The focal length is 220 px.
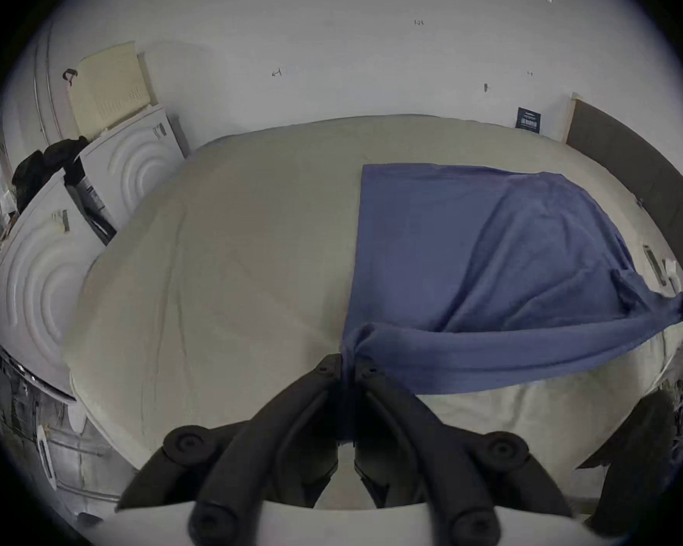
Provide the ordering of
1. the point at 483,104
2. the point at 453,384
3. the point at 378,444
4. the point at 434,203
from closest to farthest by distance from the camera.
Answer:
1. the point at 378,444
2. the point at 453,384
3. the point at 434,203
4. the point at 483,104

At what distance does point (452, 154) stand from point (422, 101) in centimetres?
58.7

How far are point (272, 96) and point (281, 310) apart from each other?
1.052 meters

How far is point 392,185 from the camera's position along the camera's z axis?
0.340m

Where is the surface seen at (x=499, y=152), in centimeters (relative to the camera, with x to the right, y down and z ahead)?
(46.6, -35.4, 46.7)

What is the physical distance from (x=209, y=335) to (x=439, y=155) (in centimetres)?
58.2

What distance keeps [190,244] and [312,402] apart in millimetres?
396

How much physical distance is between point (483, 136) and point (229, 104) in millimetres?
1149

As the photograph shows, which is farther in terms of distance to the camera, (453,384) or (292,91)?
(292,91)

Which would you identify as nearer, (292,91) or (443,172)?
(443,172)

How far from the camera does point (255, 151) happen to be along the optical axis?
0.605m

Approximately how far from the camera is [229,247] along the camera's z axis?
321 millimetres

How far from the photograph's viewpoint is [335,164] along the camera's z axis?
449 millimetres

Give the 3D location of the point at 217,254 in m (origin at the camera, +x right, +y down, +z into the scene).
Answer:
(-0.200, -0.029, 0.316)

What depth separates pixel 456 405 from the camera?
15.3 centimetres

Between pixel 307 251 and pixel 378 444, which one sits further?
pixel 307 251

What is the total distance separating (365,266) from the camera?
0.845 feet

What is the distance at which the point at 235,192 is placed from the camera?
0.433 metres

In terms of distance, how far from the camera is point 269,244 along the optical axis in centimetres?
31.1

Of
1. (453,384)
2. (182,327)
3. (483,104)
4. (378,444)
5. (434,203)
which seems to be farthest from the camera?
(483,104)

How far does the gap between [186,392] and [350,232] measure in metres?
0.301

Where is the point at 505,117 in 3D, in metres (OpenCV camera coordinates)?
(0.848, -0.806, 0.716)

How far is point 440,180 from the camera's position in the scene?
1.084 ft
